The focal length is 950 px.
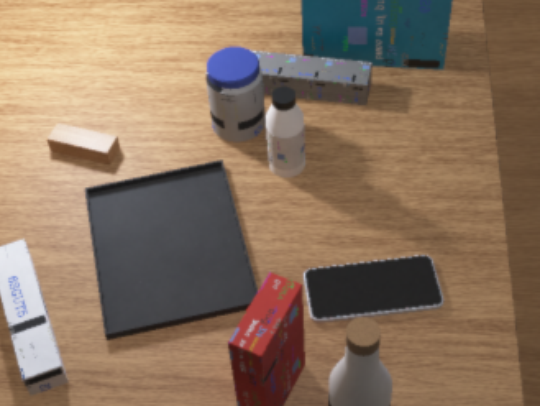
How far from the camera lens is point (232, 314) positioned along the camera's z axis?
112.4cm

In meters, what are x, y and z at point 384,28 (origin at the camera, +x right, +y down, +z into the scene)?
(0.159, -0.241, 1.329)

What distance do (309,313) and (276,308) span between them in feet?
0.628

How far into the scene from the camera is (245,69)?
4.022 ft

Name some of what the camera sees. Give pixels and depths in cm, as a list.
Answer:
- bottle (360,401): 87.9 cm
- box (317,78): 131.8 cm

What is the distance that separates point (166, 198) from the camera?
1.241m

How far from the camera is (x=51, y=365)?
41.17 inches

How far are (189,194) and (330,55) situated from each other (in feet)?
1.020

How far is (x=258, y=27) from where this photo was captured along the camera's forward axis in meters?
1.455

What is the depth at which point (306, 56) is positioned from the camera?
4.418ft

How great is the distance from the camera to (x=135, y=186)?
125.6 cm

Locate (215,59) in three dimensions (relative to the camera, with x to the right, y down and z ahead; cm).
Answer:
(-7.1, -18.7, 124.1)

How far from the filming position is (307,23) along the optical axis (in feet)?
4.396

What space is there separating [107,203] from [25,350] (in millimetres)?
254
